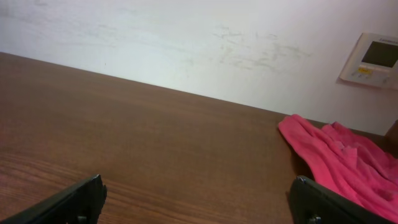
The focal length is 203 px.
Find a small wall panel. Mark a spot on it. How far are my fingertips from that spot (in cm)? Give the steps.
Where the fingertips would meet: pixel (197, 185), depth ≈ 9.5 cm
Small wall panel: pixel (373, 59), depth ≈ 51.7 cm
Forward = object depth - fingertip depth = 51.7 - 9.5 = 42.2 cm
Right of the fingertips ≈ 45.6 cm
Down from the fingertips ≈ -17.0 cm
Straight-line distance = sqrt(forward^2 + right^2 + down^2) = sqrt(42.2^2 + 45.6^2 + (-17.0)^2) = 64.4 cm
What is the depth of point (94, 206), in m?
0.086
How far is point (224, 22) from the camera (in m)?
0.529
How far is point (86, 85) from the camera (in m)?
0.554
